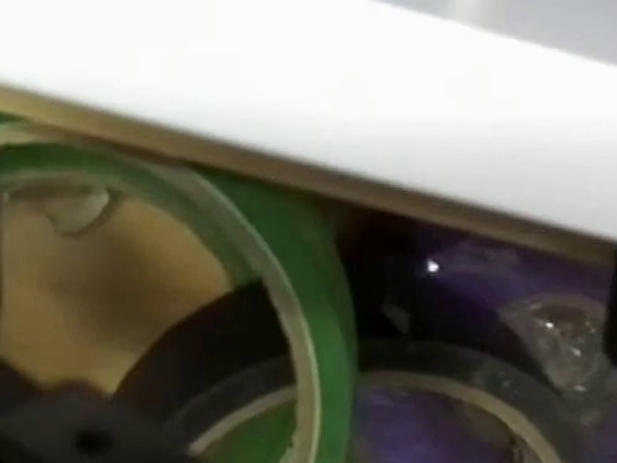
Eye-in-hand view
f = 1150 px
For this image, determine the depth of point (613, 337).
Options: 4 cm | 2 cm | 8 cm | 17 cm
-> 17 cm
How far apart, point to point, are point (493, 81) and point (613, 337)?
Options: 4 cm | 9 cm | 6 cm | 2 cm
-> 6 cm
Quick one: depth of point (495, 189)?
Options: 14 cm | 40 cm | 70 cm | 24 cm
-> 14 cm
